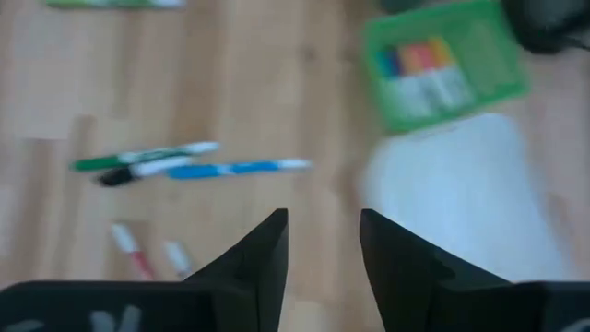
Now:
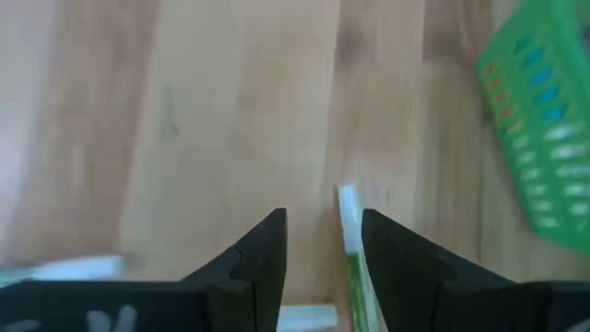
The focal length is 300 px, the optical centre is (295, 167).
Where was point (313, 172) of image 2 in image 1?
[297, 109]
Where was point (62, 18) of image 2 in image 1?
[189, 49]
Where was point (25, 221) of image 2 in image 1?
[183, 130]
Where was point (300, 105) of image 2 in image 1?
[290, 83]
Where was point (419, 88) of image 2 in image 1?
[339, 75]
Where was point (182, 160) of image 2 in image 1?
[245, 105]
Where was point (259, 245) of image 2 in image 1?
on the gripper
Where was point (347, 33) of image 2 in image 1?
[308, 53]
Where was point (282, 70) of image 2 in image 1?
[282, 69]
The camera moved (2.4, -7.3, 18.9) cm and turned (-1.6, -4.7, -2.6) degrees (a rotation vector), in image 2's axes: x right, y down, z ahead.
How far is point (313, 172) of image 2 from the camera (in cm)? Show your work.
Match in image 1: (297, 109)
Lens distortion: small
Corrected for the turn = (297, 109) rotated by (1.6, 4.7, 2.6) degrees = (325, 101)
Parallax in y = 101 - 172 = -71 px
Pixels from centre = 101 - 167 = -66 px
Depth = (focal length × move down - pixels from centre × move ahead) / parallax = (300 × (-7.3) - (-66) × 18.9) / (-71) = (-2190 - (-1247.4)) / (-71) = -942.6 / (-71) = 13.3 cm
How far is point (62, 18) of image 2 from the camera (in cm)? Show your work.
Match in image 1: (189, 49)
Lens distortion: small
Corrected for the turn = (189, 49) rotated by (1.6, 4.7, 2.6) degrees = (220, 38)
Parallax in x = 220 - 62 = 158 px
Pixels from centre = 220 - 295 = -75 px
Depth = (focal length × move right - pixels from centre × move ahead) / parallax = (300 × 2.4 - (-75) × 18.9) / 158 = (720 - (-1417.5)) / 158 = 2137.5 / 158 = 13.5 cm
